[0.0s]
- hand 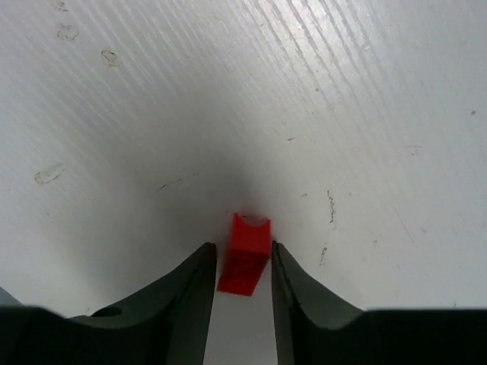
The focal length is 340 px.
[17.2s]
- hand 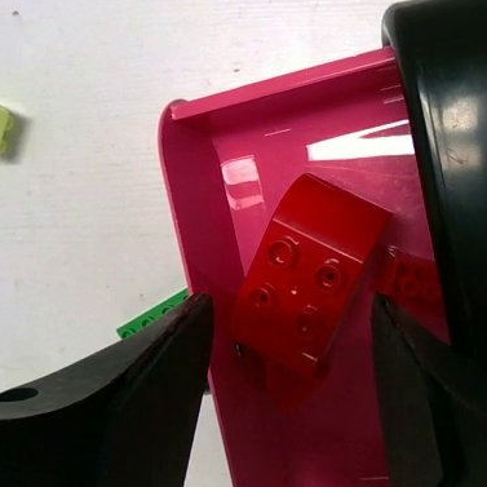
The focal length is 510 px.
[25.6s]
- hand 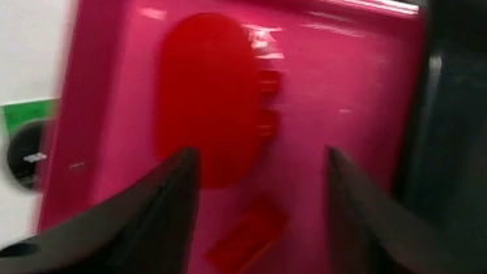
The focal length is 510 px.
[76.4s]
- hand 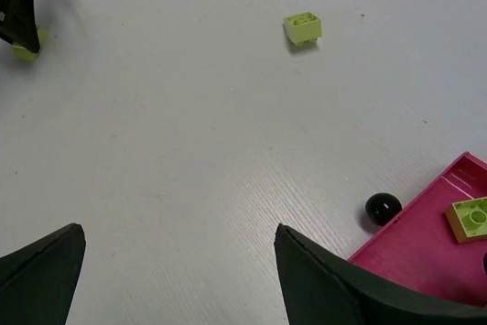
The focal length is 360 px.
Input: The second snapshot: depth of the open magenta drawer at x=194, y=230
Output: 6.4 inches
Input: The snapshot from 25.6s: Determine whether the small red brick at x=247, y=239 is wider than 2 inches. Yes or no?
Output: no
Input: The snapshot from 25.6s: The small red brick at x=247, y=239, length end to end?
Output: 1.5 inches
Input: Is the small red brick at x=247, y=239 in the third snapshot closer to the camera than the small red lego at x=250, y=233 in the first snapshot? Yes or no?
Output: no
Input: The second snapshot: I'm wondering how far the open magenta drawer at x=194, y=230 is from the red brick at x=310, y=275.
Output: 1.7 inches
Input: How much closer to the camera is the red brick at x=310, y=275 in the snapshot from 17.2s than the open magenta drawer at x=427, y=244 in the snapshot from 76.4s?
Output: 6.8 inches
